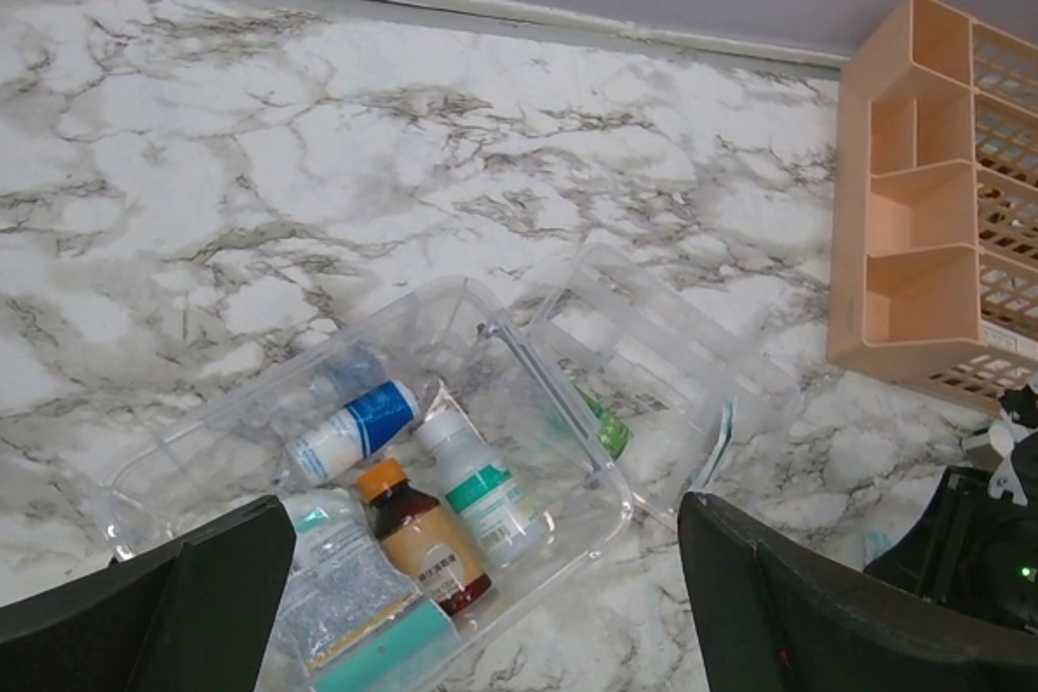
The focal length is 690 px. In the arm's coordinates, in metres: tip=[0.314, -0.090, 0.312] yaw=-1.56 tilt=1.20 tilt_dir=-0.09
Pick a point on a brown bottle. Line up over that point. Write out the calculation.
Brown bottle: pixel (418, 535)
Going straight down, the gripper lands at: (385, 591)
Gap right in the image ~ 0.017 m
Gap up in the image ~ 0.032 m
Image right, in the arm's axes = (cos(yaw), sin(yaw)) = (cos(-1.56), sin(-1.56)) = (0.011, -1.000)
Image up, in the arm's axes = (-sin(yaw), cos(yaw)) = (1.000, 0.011)
Move = gap right * image right + gap up * image up = 0.017 * (0.011, -1.000) + 0.032 * (1.000, 0.011) = (0.032, -0.017) m
New position = tip + move = (0.314, -0.090) + (0.032, -0.017) = (0.346, -0.107) m
Distance to move = sqrt(0.032**2 + (-0.017)**2) = 0.036 m
Lined up before the move (within 0.02 m)? 0.036 >= 0.02, so no
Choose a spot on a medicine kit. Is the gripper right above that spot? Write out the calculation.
Medicine kit: pixel (450, 454)
Going straight down, the gripper lands at: (385, 591)
Gap right in the image ~ 0.035 m
Gap up in the image ~ 0.083 m
Image right, in the arm's axes = (cos(yaw), sin(yaw)) = (cos(-1.56), sin(-1.56)) = (0.011, -1.000)
Image up, in the arm's axes = (-sin(yaw), cos(yaw)) = (1.000, 0.011)
Move = gap right * image right + gap up * image up = 0.035 * (0.011, -1.000) + 0.083 * (1.000, 0.011) = (0.083, -0.034) m
New position = tip + move = (0.314, -0.090) + (0.083, -0.034) = (0.397, -0.124) m
Distance to move = sqrt(0.083**2 + (-0.034)**2) = 0.090 m
Lined up (within 0.02 m)? 0.090 >= 0.02, so no
